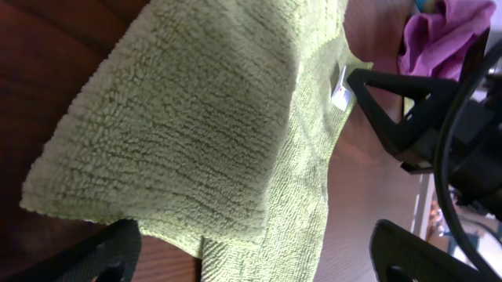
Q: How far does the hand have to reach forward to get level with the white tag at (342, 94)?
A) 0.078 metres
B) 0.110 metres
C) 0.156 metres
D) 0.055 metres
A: C
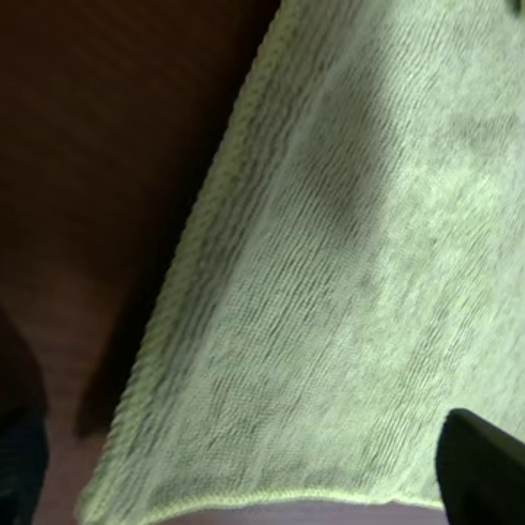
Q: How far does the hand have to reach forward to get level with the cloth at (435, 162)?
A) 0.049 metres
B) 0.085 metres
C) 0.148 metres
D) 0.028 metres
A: B
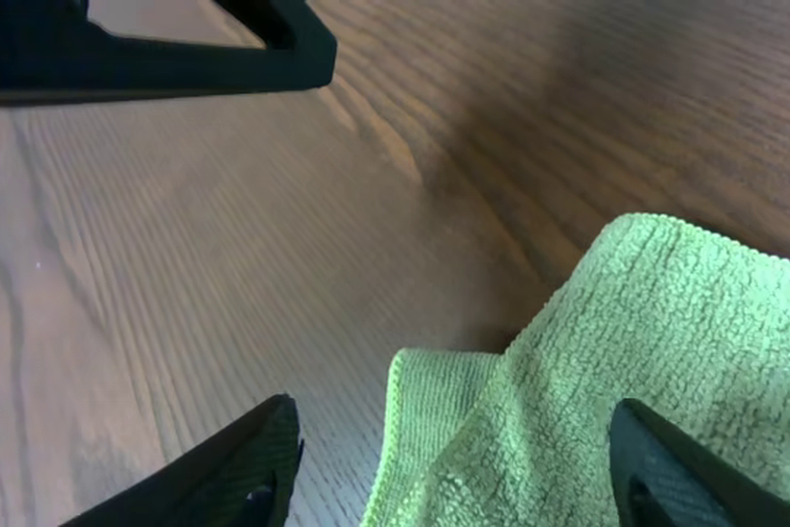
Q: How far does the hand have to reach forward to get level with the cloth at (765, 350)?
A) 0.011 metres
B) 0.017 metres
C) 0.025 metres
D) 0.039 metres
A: D
